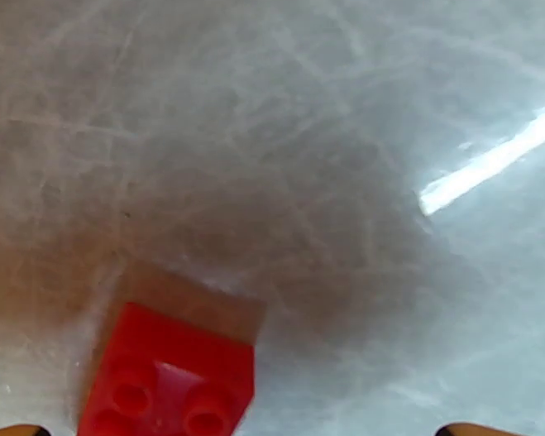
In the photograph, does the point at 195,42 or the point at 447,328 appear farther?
the point at 447,328

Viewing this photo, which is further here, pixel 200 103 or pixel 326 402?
pixel 326 402

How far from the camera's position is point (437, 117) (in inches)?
4.39

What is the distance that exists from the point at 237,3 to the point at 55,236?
0.063 m

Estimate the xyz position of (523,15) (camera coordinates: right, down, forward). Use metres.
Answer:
(0.055, -0.042, 0.105)

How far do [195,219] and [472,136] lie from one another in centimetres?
6.2

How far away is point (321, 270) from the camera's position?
12.1 centimetres

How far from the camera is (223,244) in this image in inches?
4.65

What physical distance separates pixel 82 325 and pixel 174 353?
0.028 meters

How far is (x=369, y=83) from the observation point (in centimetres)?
10.9

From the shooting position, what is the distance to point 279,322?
12.5 cm

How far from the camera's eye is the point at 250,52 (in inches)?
4.16

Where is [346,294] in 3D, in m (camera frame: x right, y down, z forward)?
(0.017, 0.017, 0.123)

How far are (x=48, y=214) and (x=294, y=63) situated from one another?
0.202ft

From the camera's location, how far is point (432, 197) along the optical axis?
11.7 centimetres

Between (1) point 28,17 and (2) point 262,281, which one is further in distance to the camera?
(2) point 262,281

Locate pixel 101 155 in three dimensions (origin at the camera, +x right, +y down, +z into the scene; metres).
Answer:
(-0.035, -0.013, 0.111)

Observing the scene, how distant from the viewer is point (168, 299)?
0.400 ft

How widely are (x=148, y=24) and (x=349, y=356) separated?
8.7 centimetres

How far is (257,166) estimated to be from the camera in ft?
0.372

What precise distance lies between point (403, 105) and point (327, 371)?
6.4 centimetres
